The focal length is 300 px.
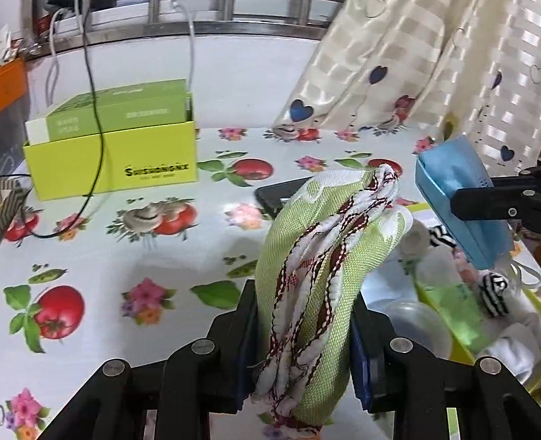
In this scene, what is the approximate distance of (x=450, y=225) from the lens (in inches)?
6.27

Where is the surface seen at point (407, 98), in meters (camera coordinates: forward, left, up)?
(0.564, -0.292, 0.263)

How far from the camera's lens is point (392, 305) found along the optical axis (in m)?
0.22

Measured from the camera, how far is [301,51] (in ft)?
1.66

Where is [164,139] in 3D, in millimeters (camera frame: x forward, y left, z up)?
(383, 146, 107)

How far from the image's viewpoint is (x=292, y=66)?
52.4 centimetres

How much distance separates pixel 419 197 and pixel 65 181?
0.56m

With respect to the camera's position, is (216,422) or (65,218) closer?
(216,422)

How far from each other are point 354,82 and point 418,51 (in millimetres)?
149

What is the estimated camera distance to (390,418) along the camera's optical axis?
0.20 m

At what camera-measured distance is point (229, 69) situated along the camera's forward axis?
0.51m

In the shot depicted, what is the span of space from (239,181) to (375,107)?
1.134ft

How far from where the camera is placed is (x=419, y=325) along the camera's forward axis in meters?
0.21

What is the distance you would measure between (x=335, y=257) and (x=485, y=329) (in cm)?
28.8

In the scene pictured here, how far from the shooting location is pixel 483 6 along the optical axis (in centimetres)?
41.4

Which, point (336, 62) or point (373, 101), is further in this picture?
point (373, 101)

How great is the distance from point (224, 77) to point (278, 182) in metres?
0.24

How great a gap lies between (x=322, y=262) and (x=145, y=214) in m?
0.33

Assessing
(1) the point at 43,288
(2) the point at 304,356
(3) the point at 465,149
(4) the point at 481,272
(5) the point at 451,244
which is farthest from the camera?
(5) the point at 451,244

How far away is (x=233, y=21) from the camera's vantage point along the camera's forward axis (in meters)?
0.46

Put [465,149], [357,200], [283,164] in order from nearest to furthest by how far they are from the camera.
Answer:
[357,200] → [465,149] → [283,164]

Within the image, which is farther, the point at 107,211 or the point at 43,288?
the point at 107,211

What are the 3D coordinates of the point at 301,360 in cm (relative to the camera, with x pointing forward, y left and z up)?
(8.4, -0.9, -4.3)
